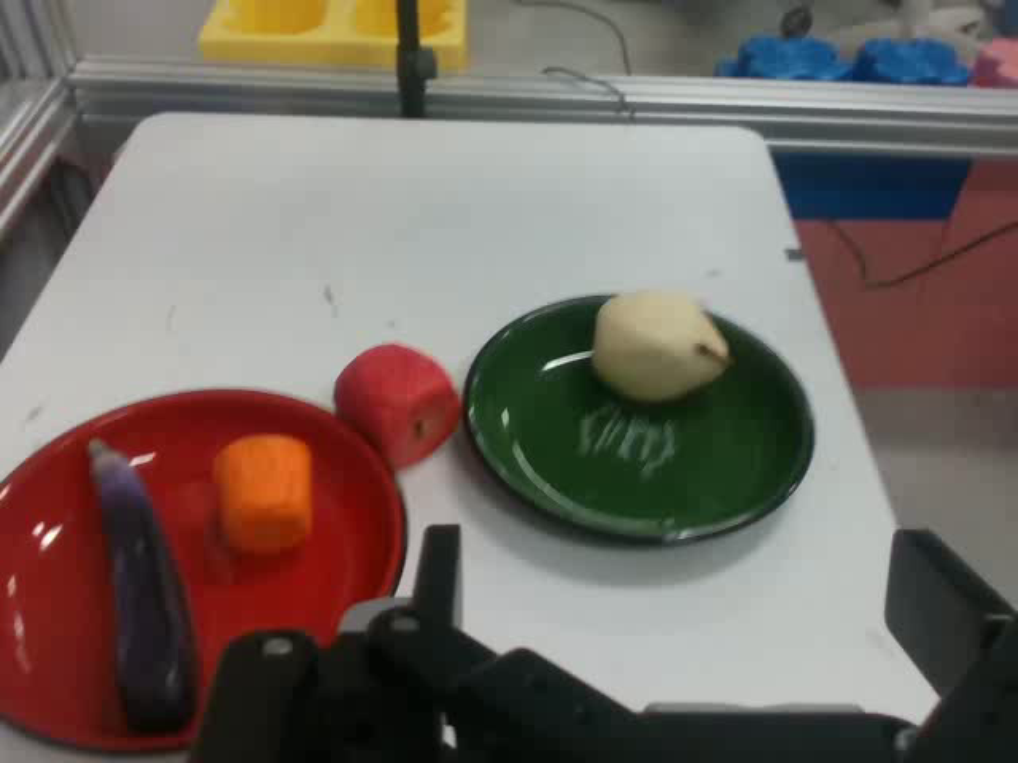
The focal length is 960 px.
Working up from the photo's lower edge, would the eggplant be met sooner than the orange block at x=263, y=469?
yes
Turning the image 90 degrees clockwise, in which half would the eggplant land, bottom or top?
top
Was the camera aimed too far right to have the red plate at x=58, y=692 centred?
yes
